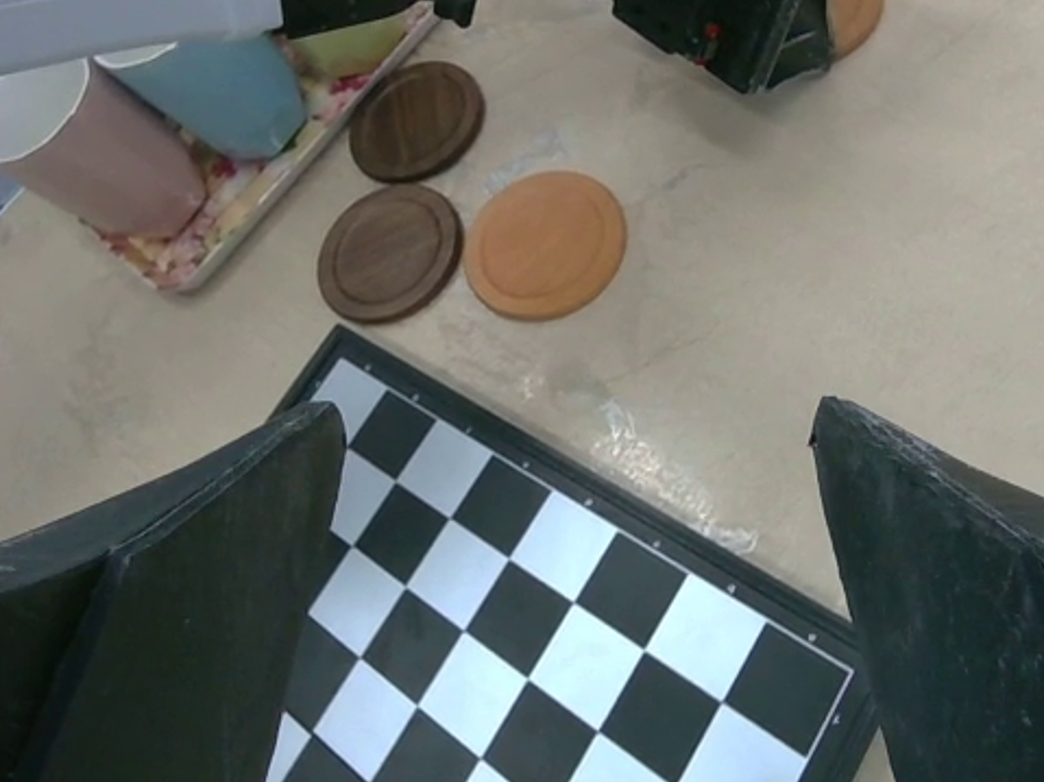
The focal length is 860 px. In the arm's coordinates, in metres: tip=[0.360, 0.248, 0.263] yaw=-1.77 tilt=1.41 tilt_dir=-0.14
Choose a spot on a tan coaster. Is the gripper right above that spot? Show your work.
Tan coaster: at (548, 242)
Going straight down, the gripper lands at: (747, 634)
Gap right in the picture: about -0.088 m
Gap up in the picture: about 0.205 m
Picture right, in the arm's axes = (cos(yaw), sin(yaw)) = (cos(-1.77), sin(-1.77)) = (-0.198, -0.980)
Picture up, in the arm's axes = (-sin(yaw), cos(yaw)) = (0.980, -0.198)
Move = gap right * picture right + gap up * picture up = -0.088 * (-0.198, -0.980) + 0.205 * (0.980, -0.198) = (0.218, 0.046) m
Target = tip + move = (0.360, 0.248) + (0.218, 0.046) = (0.578, 0.294) m
Distance to move = sqrt(0.218^2 + 0.046^2) = 0.223 m
Lined up (within 0.02 m)? 0.223 >= 0.02, so no
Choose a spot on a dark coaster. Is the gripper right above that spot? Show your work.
Dark coaster: at (421, 118)
Going straight down, the gripper lands at: (747, 634)
Gap right in the picture: about -0.171 m
Gap up in the picture: about 0.309 m
Picture right, in the arm's axes = (cos(yaw), sin(yaw)) = (cos(-1.77), sin(-1.77)) = (-0.198, -0.980)
Picture up, in the arm's axes = (-sin(yaw), cos(yaw)) = (0.980, -0.198)
Move = gap right * picture right + gap up * picture up = -0.171 * (-0.198, -0.980) + 0.309 * (0.980, -0.198) = (0.337, 0.106) m
Target = tip + move = (0.360, 0.248) + (0.337, 0.106) = (0.697, 0.354) m
Distance to move = sqrt(0.337^2 + 0.106^2) = 0.353 m
Lined up (within 0.02 m)? 0.353 >= 0.02, so no
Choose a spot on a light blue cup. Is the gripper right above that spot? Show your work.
Light blue cup: at (232, 94)
Going straight down, the gripper lands at: (747, 634)
Gap right in the picture: about -0.260 m
Gap up in the picture: about 0.297 m
Picture right, in the arm's axes = (cos(yaw), sin(yaw)) = (cos(-1.77), sin(-1.77)) = (-0.198, -0.980)
Picture up, in the arm's axes = (-sin(yaw), cos(yaw)) = (0.980, -0.198)
Move = gap right * picture right + gap up * picture up = -0.260 * (-0.198, -0.980) + 0.297 * (0.980, -0.198) = (0.343, 0.196) m
Target = tip + move = (0.360, 0.248) + (0.343, 0.196) = (0.703, 0.444) m
Distance to move = sqrt(0.343^2 + 0.196^2) = 0.395 m
Lined up (within 0.02 m)? 0.395 >= 0.02, so no
